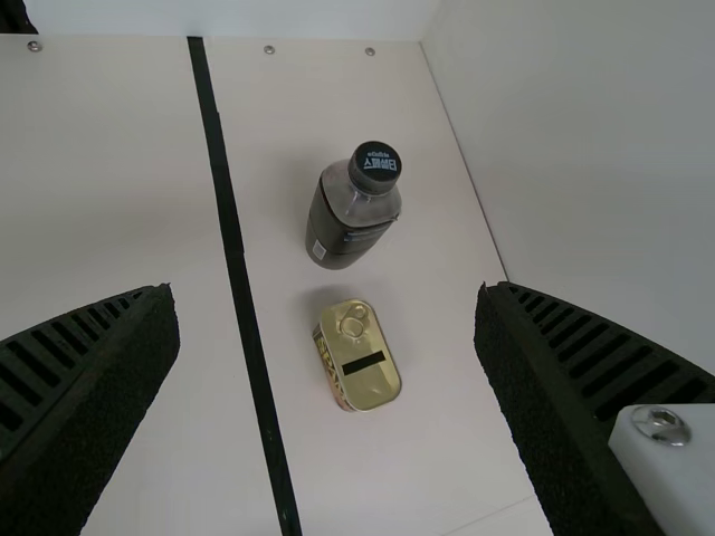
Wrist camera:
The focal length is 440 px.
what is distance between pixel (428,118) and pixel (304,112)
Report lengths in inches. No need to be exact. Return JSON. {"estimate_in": 7}
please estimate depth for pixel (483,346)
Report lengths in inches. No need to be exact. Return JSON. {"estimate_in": 4}
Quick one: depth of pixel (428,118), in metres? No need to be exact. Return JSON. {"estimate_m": 0.59}
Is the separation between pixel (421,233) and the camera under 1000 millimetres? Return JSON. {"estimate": true}
